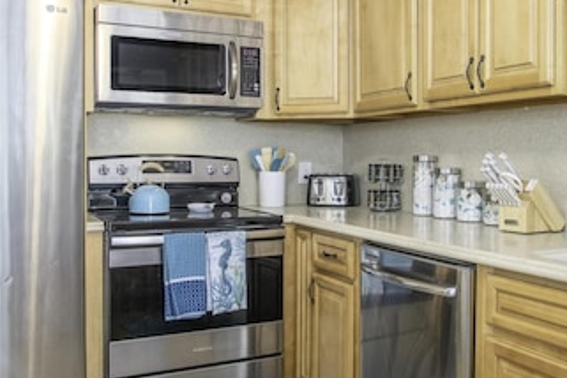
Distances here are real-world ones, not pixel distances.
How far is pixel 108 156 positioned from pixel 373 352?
161 cm

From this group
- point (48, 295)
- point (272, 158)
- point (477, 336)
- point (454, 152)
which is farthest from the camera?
point (272, 158)

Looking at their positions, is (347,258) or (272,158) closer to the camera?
(347,258)

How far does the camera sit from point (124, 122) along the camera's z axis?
10.4ft

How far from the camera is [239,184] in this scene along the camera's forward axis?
3.40 m

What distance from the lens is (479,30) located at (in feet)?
7.29

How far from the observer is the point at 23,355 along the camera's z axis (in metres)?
2.32

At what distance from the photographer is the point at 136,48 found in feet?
9.39

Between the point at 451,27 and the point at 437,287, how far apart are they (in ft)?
3.37

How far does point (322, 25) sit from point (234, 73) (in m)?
0.50

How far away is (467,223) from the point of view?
98.8 inches

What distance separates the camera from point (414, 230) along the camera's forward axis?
2264 mm

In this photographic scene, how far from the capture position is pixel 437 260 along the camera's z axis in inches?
76.5

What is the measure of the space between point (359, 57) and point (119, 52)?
109 centimetres

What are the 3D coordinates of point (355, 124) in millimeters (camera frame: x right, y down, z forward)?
(410, -363, 3544)

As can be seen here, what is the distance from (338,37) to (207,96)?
693 mm

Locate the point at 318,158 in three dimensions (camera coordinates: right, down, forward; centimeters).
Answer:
(20, -18, 360)

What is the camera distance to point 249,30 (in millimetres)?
3066

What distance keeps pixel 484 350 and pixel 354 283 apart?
2.43 feet

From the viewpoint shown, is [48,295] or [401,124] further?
[401,124]

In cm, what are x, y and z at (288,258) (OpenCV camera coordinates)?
(3, 31, 291)

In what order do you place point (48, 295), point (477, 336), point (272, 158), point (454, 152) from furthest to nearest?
point (272, 158)
point (454, 152)
point (48, 295)
point (477, 336)

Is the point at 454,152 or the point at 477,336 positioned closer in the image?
the point at 477,336
